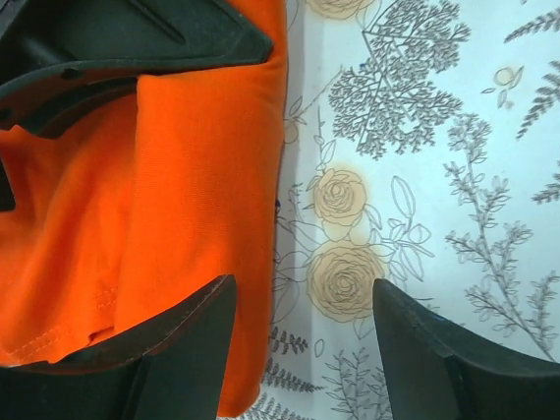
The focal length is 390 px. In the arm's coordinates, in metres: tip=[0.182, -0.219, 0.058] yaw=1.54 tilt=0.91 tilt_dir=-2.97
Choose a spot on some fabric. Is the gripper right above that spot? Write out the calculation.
Fabric: at (140, 207)
Going straight down, the gripper lands at: (325, 276)
Error right in the image ≈ -0.068 m
Error up in the image ≈ 0.031 m
Image right, in the arm's axes = (cos(yaw), sin(yaw)) = (cos(1.54), sin(1.54)) = (0.031, 1.000)
Image up, in the arm's axes = (-sin(yaw), cos(yaw)) = (-1.000, 0.031)
Move = error right · image right + error up · image up = -0.068 · (0.031, 1.000) + 0.031 · (-1.000, 0.031) = (-0.033, -0.067) m
Goal = tip + move = (0.182, -0.219) + (-0.033, -0.067) = (0.149, -0.286) m
Length of the move = √((-0.033)² + (-0.067)²) = 0.075 m
Lined up (within 0.02 m)? 0.075 ≥ 0.02, so no
